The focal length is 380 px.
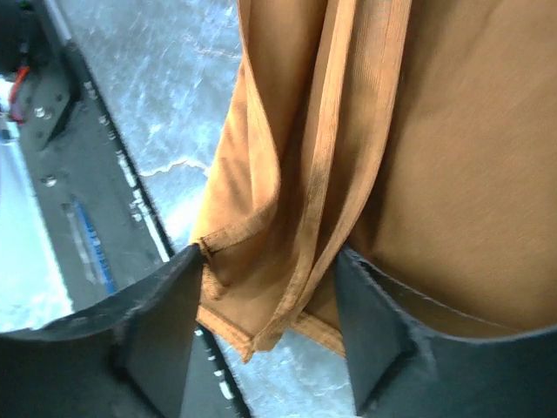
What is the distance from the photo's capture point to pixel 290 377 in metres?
0.170

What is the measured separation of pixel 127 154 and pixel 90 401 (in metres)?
0.207

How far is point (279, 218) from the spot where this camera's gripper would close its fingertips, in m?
0.015

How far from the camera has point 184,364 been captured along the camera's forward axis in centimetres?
12.1

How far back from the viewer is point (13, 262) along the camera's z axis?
34.4 cm

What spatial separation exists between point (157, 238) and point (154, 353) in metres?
0.142

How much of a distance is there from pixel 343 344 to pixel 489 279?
2.16 inches

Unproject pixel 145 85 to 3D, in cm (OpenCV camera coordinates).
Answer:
(-8.3, -7.7, 23.4)

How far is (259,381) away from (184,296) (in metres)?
0.083

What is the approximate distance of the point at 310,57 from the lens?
14.8 cm

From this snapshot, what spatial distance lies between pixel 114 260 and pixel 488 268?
22.0 cm

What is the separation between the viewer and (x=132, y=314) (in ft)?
0.262

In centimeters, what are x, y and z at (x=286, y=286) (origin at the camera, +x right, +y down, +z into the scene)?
(0.3, 3.0, 14.5)

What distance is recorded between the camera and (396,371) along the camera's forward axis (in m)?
0.080

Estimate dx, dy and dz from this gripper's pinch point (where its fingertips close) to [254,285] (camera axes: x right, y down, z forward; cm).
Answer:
(-0.6, 1.4, 0.7)

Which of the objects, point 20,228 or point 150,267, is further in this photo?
point 20,228

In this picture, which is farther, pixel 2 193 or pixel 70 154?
pixel 2 193

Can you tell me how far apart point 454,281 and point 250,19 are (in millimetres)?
122

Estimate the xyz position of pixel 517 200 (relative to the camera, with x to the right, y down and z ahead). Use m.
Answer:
(0.073, -0.003, 0.116)

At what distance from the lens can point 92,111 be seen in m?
0.268

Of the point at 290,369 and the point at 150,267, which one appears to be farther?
the point at 150,267

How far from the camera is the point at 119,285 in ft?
0.807

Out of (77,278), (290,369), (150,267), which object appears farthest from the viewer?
(77,278)

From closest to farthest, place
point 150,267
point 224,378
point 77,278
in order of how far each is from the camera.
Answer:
point 224,378 → point 150,267 → point 77,278

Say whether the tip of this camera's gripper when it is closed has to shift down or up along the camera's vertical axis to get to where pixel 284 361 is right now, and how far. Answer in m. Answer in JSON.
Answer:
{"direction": "down", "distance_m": 0.053}

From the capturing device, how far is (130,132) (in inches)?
9.58

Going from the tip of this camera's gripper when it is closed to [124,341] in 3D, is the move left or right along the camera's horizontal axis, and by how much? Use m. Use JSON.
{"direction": "left", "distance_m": 0.026}
